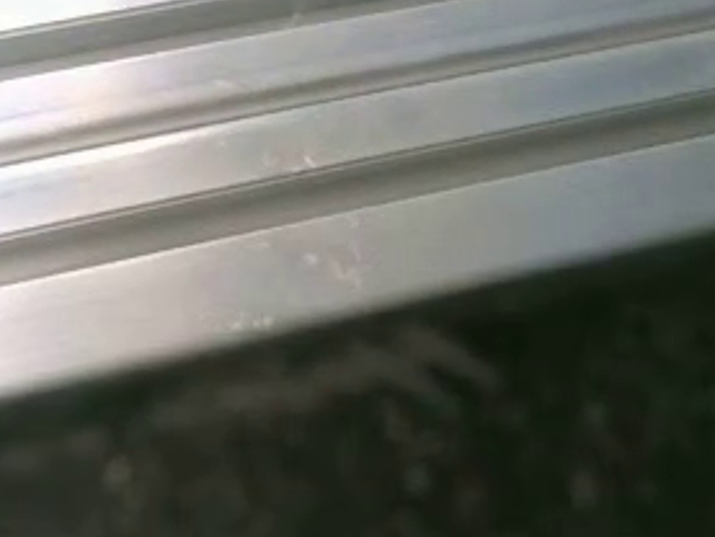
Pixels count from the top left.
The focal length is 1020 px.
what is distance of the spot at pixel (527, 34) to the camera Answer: 21.3 cm.
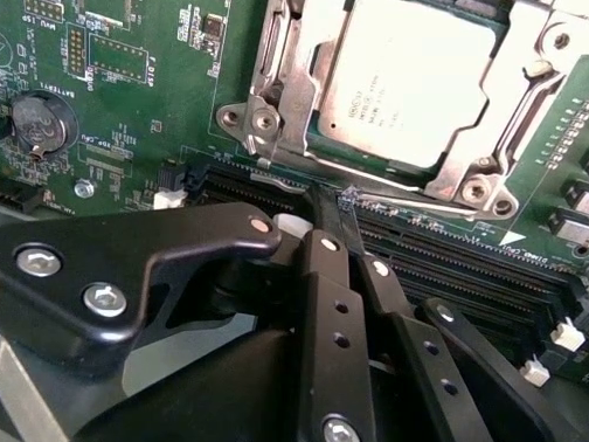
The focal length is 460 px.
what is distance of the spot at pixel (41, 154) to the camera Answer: 16.9 cm.
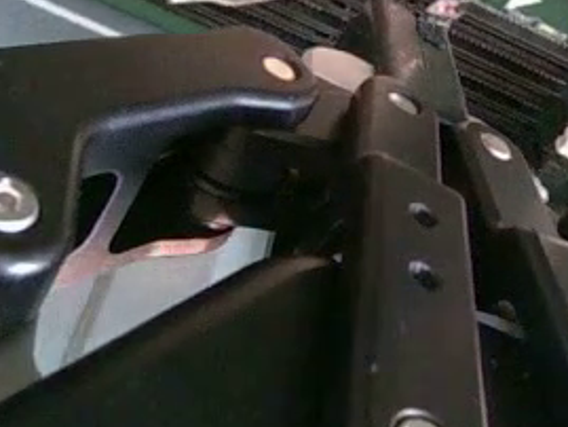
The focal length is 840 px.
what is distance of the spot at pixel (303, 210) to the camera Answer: 11.2 cm.
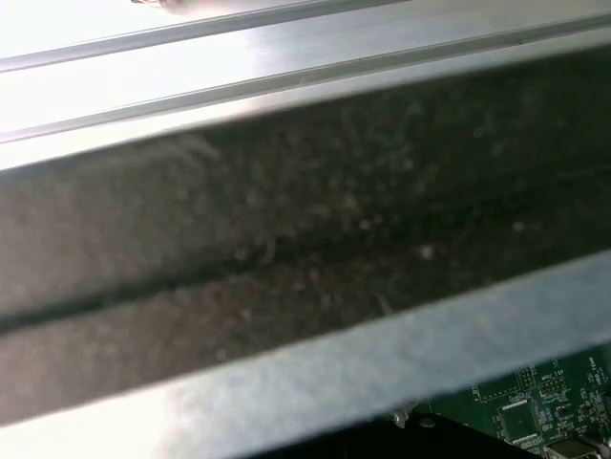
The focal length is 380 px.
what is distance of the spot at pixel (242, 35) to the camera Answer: 20.4 cm.
